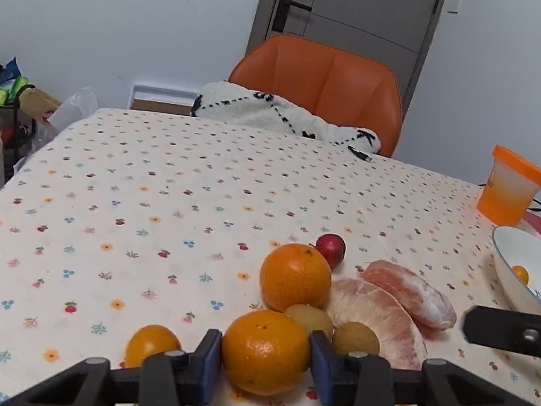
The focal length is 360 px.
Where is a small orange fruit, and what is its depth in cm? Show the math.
Location: (267, 354)
Edges: (260, 310), (271, 394)
Apparent size = √((271 − 260)² + (394 − 310)²) = 85 px
Real size ≈ 3.4 cm
Distance = focal length × real size ÷ apparent size = 360 × 3.4 ÷ 85 = 14.4 cm
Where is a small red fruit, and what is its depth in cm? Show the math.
Location: (332, 245)
Edges: (322, 235), (342, 260)
Apparent size = √((342 − 322)² + (260 − 235)²) = 32 px
Real size ≈ 2.2 cm
Distance = focal length × real size ÷ apparent size = 360 × 2.2 ÷ 32 = 24.8 cm
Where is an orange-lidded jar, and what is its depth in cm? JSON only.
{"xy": [514, 182], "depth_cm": 42.3}
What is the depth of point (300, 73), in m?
0.90
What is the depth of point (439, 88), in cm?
144.9
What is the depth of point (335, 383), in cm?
10.1
